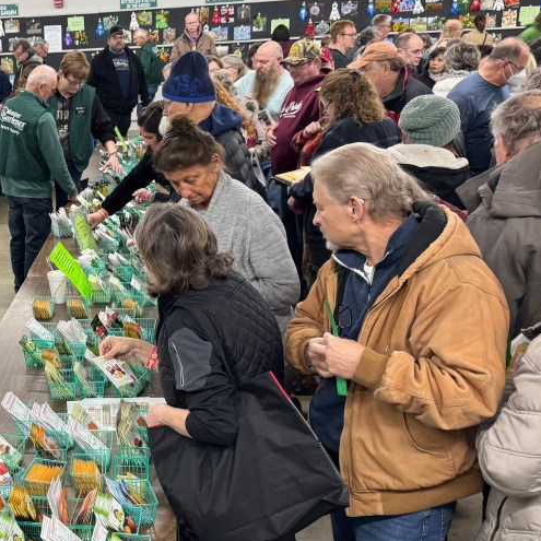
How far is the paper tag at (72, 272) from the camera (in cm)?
288.9
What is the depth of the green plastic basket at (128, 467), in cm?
199.1
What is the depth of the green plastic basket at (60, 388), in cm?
237.1
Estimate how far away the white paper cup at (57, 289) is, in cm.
322.5
